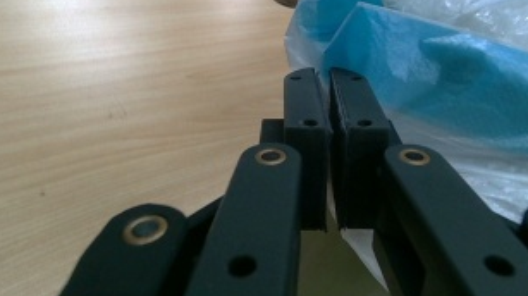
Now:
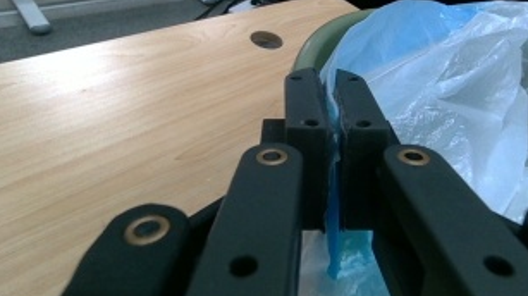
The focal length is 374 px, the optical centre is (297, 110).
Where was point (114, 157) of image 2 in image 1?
[127, 65]
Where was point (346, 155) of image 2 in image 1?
on the gripper
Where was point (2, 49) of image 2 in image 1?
hidden
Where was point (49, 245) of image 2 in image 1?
[55, 121]
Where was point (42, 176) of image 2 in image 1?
[56, 67]
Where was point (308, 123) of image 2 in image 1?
on the gripper
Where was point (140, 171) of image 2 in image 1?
[150, 80]
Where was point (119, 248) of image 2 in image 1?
on the gripper
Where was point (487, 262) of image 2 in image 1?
on the gripper
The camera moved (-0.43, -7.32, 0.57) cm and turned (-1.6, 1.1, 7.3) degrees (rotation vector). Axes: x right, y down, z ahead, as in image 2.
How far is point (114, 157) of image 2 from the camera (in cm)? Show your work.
In image 1: (127, 65)
Lens distortion: small
Corrected for the turn = (127, 65) rotated by (1.6, -1.1, -7.3) degrees = (113, 77)
Disparity in y = 77 - 157 = -80 px
Pixels from centre = 77 - 110 = -33 px
Depth = (focal length · move down - pixels from centre · move ahead) / disparity = (374 · (-7.32) - (-33) · 0.57) / (-80) = (-2737.68 - (-18.81)) / (-80) = -2718.87 / (-80) = 34.0 cm
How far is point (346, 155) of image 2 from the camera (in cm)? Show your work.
In image 1: it moves with the camera, so can't triangulate
Estimated depth ≈ 8.6 cm
